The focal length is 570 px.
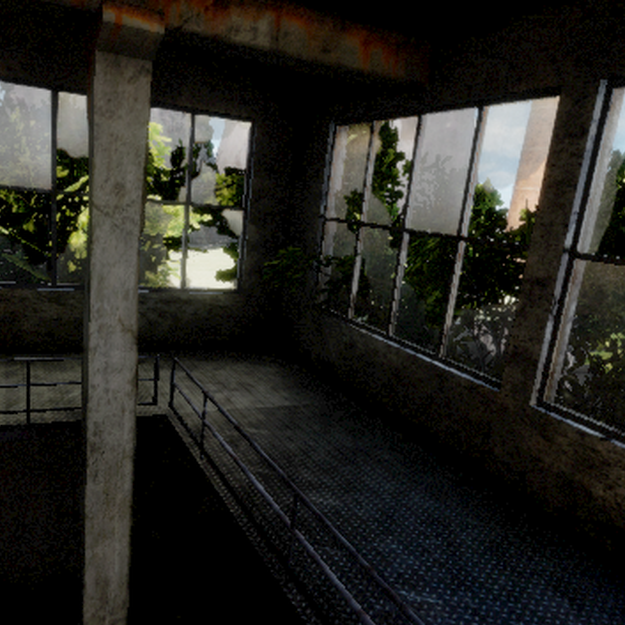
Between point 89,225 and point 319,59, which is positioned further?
point 319,59

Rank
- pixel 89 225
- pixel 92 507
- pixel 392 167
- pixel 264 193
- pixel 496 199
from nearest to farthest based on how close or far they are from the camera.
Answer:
pixel 89 225
pixel 92 507
pixel 264 193
pixel 392 167
pixel 496 199

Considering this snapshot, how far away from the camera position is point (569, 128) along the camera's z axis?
4765 mm

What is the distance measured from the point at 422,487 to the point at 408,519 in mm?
637

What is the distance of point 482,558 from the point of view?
422cm

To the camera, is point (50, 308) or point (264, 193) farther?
point (264, 193)

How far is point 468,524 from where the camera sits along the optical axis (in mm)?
4670

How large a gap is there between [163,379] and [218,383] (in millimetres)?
718

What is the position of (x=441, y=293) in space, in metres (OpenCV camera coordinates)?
(2.20, -0.31, 9.93)

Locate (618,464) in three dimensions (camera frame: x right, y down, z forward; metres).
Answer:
(2.27, 1.14, 4.31)

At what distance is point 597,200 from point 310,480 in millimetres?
3378

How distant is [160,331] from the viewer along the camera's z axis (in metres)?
8.50

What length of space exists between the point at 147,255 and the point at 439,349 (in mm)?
7533

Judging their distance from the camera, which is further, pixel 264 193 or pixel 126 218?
pixel 264 193

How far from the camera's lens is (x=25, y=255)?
42.2ft

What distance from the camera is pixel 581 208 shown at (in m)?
4.72

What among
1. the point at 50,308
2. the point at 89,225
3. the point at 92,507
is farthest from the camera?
the point at 50,308

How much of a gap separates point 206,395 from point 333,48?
11.7 ft

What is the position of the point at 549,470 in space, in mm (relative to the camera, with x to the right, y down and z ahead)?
(1977, 1333, 4823)

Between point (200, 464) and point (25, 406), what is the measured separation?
225cm

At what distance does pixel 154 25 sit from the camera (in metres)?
4.49

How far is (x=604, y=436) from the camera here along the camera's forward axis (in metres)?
4.48

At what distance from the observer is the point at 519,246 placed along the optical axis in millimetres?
5244
